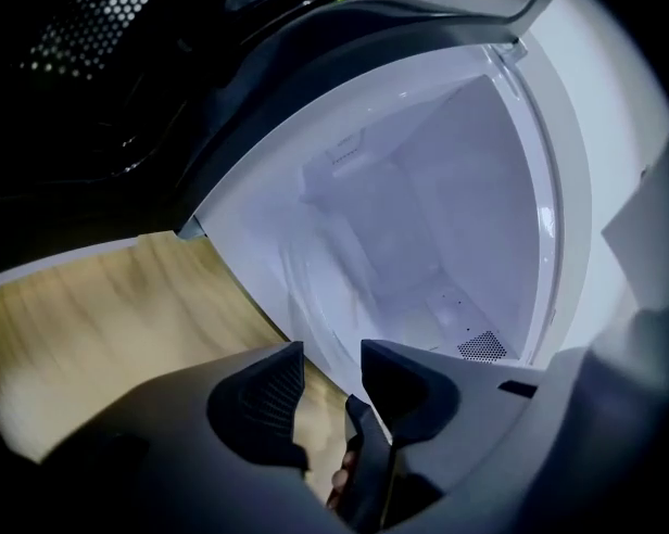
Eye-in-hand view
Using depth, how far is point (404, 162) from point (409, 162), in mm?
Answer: 12 mm
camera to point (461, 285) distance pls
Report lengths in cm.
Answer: 31.6 cm
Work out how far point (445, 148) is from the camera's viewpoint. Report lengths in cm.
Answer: 27.9 cm
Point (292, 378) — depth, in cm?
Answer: 7.9 cm
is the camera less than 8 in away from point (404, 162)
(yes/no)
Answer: no
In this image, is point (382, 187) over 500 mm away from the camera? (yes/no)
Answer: no
